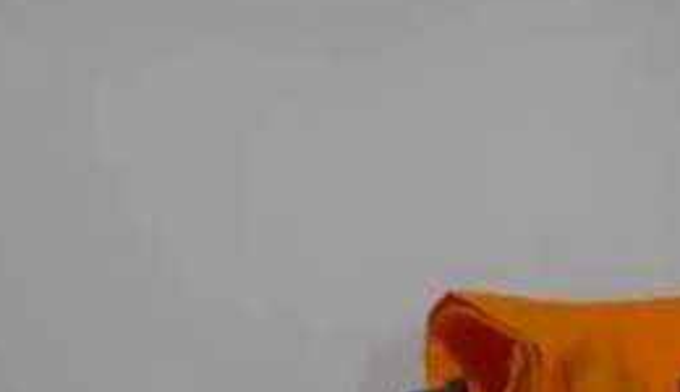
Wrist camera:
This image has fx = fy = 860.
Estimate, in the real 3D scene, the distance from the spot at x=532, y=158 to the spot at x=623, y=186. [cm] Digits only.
4.3

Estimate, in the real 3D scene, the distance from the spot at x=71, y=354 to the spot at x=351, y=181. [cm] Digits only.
12.6

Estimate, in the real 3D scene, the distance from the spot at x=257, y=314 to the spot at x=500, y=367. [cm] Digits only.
8.3

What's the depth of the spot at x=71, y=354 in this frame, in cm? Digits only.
28.6

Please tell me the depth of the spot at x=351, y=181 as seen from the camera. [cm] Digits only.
36.1

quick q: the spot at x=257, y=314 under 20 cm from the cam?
Nope.

